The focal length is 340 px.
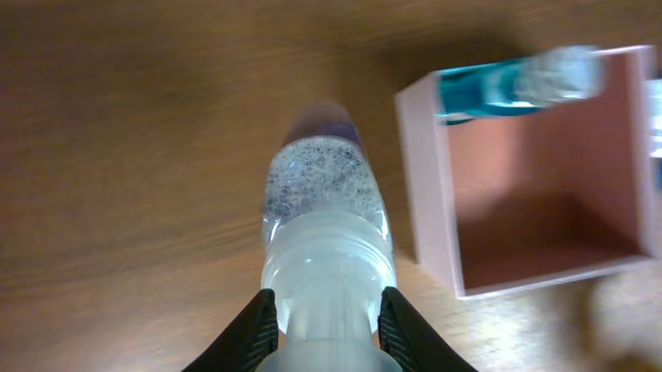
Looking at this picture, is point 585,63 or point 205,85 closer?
point 585,63

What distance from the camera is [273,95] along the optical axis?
34.3 cm

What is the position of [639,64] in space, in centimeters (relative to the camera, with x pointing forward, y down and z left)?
(28.8, -10.6, -26.6)

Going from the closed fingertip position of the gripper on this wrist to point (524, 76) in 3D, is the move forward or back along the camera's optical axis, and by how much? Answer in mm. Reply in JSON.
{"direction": "forward", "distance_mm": 114}

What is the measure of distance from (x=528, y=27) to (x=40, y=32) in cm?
49.8

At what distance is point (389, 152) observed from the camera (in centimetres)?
36.0

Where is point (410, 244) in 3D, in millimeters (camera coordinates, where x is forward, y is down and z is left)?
(370, 63, -86)

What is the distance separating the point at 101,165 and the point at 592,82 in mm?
404

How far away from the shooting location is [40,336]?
13.15 inches

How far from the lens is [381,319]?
9.0cm

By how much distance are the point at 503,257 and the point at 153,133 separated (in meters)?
0.391

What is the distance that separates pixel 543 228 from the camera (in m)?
0.383

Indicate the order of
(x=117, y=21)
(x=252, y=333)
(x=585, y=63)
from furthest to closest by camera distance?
1. (x=117, y=21)
2. (x=585, y=63)
3. (x=252, y=333)

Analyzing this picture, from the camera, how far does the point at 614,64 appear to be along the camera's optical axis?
304 mm

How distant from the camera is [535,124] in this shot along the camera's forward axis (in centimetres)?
37.4

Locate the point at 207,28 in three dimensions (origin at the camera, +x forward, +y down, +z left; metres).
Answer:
(0.332, -0.158, 0.124)

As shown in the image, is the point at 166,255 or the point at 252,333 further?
the point at 166,255

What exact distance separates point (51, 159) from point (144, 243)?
0.392 ft

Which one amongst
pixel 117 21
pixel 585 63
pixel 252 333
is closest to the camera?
pixel 252 333

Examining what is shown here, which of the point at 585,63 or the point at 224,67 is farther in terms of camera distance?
the point at 224,67

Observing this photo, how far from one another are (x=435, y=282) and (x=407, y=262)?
0.042m

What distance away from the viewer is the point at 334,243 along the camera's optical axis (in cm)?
11.6

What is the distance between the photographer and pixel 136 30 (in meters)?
0.325

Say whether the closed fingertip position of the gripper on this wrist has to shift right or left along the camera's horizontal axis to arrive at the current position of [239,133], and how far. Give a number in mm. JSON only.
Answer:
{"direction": "left", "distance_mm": 94}

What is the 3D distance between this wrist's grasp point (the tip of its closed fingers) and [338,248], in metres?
0.023

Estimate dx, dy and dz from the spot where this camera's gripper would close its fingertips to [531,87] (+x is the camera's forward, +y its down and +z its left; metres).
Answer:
(0.111, -0.096, -0.124)

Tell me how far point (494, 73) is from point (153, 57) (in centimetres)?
30.8
